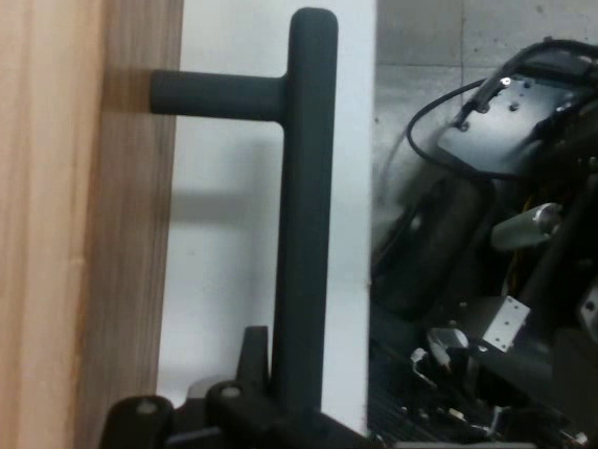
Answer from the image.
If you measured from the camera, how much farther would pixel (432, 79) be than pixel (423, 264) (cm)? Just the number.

38.3

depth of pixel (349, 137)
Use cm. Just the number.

32.7

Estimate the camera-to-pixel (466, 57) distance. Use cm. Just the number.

139.7

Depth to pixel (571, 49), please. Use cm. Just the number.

104.3

